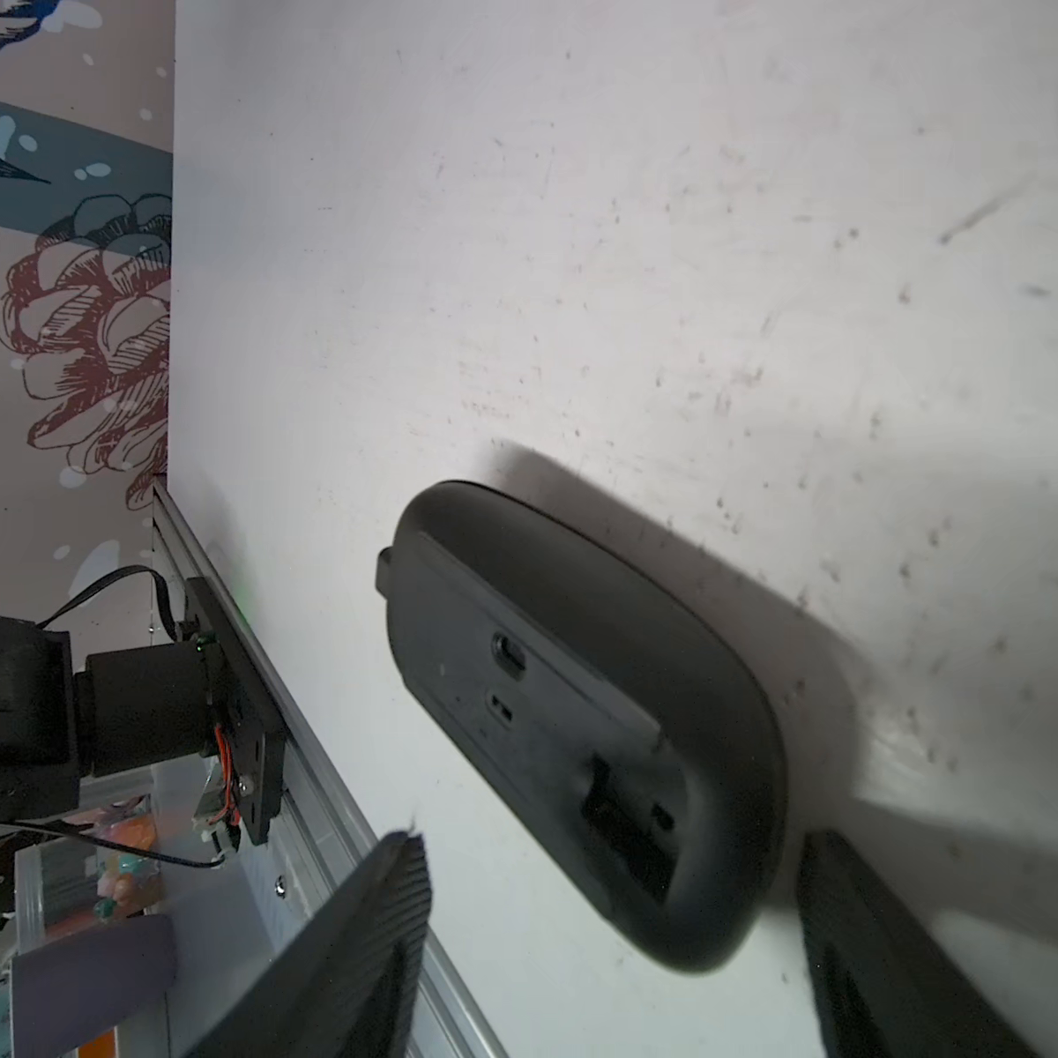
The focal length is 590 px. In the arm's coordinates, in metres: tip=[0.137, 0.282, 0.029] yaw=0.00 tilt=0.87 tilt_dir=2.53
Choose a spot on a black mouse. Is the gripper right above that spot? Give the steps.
Black mouse: at (584, 715)
Where the gripper would land: (626, 858)
Gap right in the image ≈ -0.007 m
Gap up in the image ≈ 0.021 m
Image right, in the arm's axes = (cos(yaw), sin(yaw)) = (cos(0.00), sin(0.00)) = (1.000, 0.000)
Image up, in the arm's axes = (-sin(yaw), cos(yaw)) = (0.000, 1.000)
Move = gap right · image right + gap up · image up = -0.007 · (1.000, 0.000) + 0.021 · (0.000, 1.000) = (-0.007, 0.021) m
Goal = tip + move = (0.137, 0.282) + (-0.007, 0.021) = (0.130, 0.303) m
Distance to move = √((-0.007)² + 0.021²) = 0.022 m
Lined up (within 0.02 m)? 0.022 ≥ 0.02, so no
